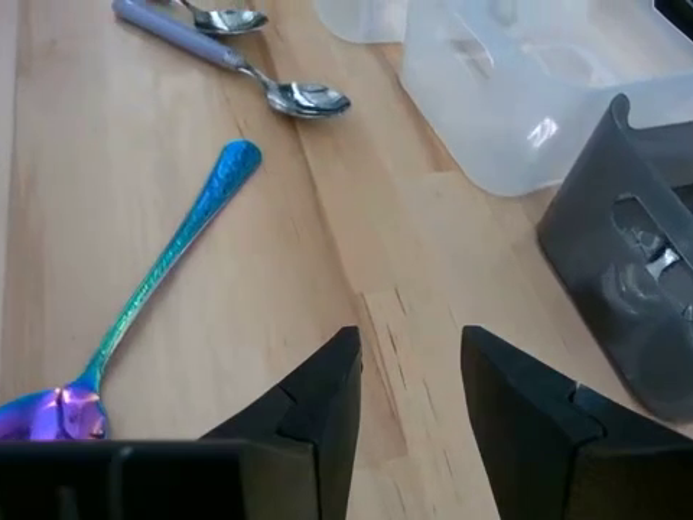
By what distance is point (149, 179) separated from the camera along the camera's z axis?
0.23 metres

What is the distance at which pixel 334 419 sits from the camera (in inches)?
2.64

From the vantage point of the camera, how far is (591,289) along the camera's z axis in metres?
0.22

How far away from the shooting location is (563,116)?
204mm

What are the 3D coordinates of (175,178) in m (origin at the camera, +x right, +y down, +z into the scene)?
(-0.084, -0.041, 0.237)

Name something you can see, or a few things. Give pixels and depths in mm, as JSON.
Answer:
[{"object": "rainbow spoon", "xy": [132, 306], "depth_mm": 196}]

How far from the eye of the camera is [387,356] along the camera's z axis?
0.20 meters

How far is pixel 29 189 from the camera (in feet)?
0.72

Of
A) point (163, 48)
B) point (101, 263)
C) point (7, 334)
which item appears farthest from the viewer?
point (163, 48)

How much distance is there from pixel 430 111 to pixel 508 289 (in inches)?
4.81

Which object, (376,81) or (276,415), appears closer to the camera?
(276,415)

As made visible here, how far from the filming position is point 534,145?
0.23m

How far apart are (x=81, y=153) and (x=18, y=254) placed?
60 millimetres

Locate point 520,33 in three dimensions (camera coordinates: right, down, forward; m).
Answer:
(0.138, -0.179, 0.360)

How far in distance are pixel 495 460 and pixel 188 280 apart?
16.0 centimetres

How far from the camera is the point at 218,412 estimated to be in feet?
0.60

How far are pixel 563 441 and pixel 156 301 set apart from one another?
178 millimetres

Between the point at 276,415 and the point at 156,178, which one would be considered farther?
the point at 156,178
